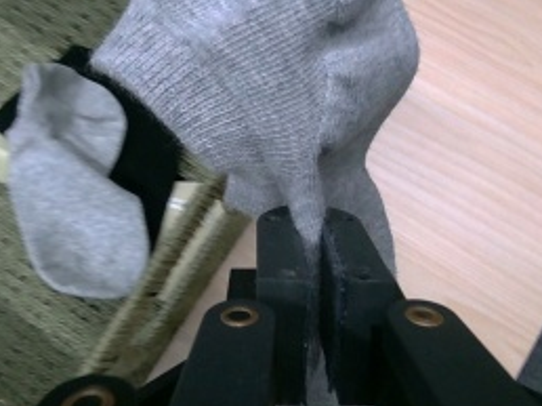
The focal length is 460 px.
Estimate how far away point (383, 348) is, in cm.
7.6
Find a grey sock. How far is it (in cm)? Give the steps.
Pixel: (80, 215)
Endpoints: (50, 64), (94, 297)
Span in pixels = √((94 − 50)² + (297 − 64)²) = 237 px
Actual span ≈ 14.1 cm
Distance from the camera = focal length × actual span ÷ span in pixels = 460 × 14.1 ÷ 237 = 27.4 cm
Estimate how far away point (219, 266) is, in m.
0.301
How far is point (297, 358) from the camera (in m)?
0.080
